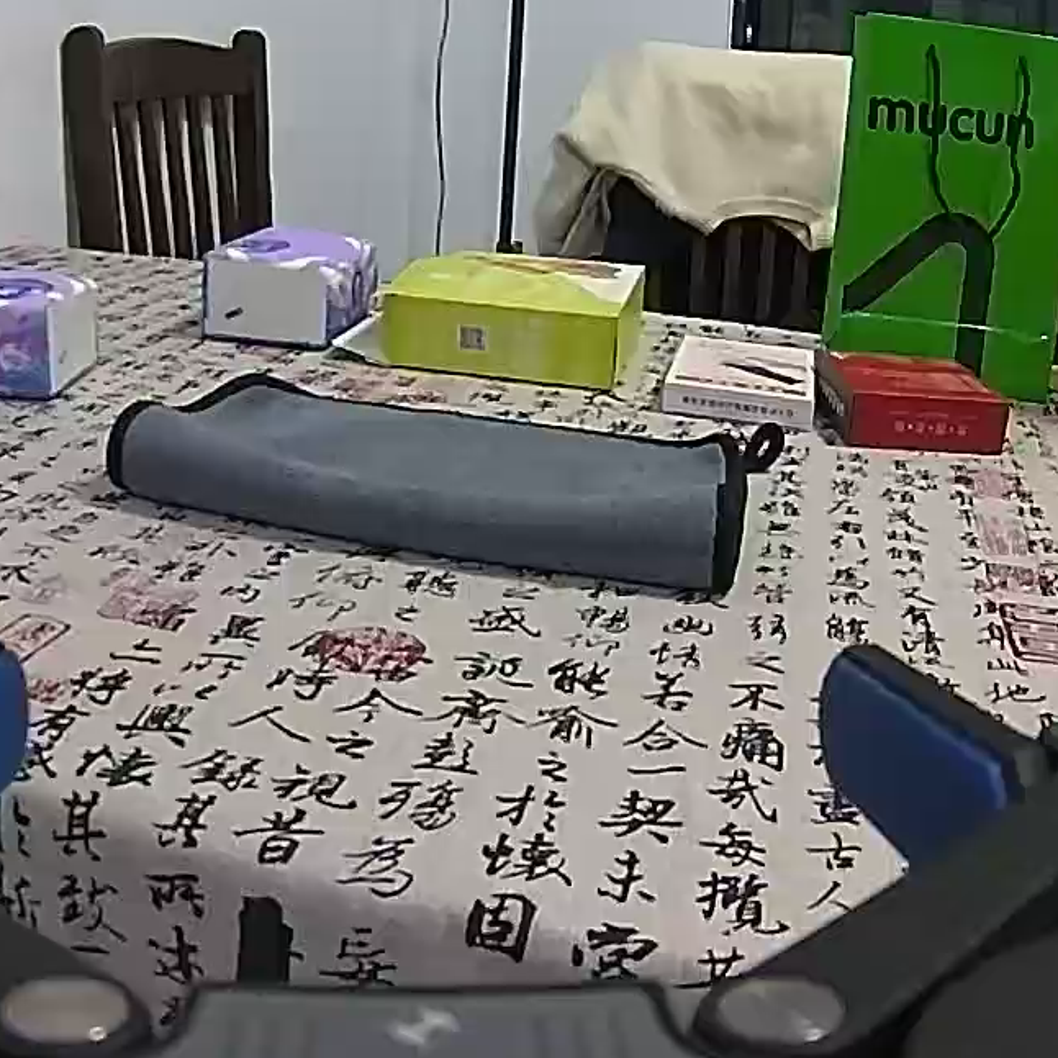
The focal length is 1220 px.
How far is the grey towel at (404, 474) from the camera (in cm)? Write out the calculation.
True span ≈ 29.0 cm
Opposite edges: (108, 445), (744, 509)
Span in the image = √((744 − 108)² + (509 − 445)²) = 639 px
Depth = focal length × true span ÷ span in the image = 1220 × 29.0 ÷ 639 = 55.4 cm
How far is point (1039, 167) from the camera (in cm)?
78.0
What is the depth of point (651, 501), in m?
0.504
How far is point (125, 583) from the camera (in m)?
0.482
